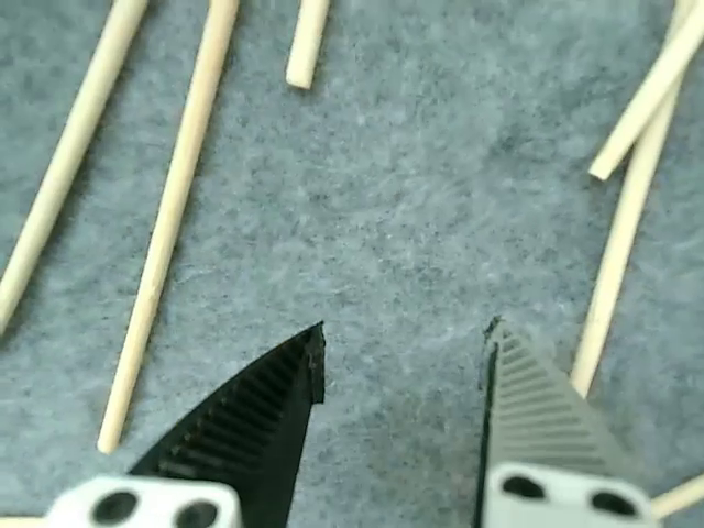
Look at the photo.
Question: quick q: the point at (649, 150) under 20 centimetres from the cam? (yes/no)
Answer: yes

